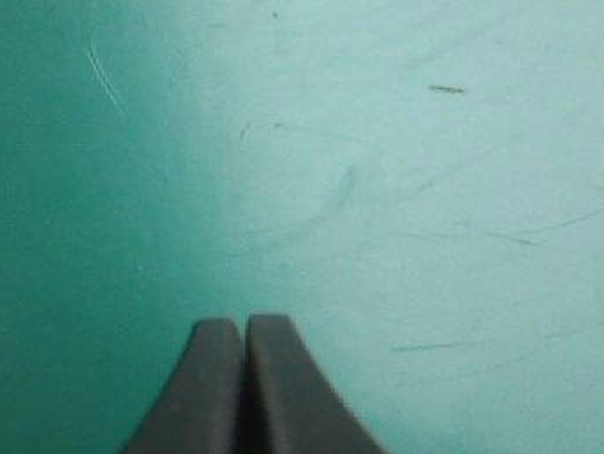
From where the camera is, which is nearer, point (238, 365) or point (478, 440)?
point (238, 365)

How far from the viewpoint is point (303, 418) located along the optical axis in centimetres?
9.0

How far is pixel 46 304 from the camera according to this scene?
0.194 meters

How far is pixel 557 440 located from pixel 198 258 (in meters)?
0.088

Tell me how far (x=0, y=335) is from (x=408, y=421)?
9.3cm

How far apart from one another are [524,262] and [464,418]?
0.122 ft

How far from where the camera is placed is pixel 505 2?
20.7cm

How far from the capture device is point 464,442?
0.199 metres

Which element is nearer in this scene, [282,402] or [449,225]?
[282,402]

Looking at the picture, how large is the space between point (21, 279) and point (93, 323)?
1.9cm

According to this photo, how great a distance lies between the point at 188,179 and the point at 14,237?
0.042m

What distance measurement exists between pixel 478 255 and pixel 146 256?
2.97 inches

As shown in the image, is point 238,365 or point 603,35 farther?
point 603,35

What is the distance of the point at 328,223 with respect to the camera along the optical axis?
0.656 feet

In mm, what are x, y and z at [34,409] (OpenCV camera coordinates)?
(-59, 40, 192)

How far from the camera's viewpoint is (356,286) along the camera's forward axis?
199 mm

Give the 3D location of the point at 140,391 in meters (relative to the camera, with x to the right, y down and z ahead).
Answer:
(-0.036, 0.037, 0.194)

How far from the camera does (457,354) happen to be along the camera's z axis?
0.200m

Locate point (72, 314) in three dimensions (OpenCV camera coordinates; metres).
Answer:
(-0.052, 0.020, 0.194)

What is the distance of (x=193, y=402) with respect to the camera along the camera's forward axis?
3.67 inches

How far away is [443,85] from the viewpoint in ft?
0.670
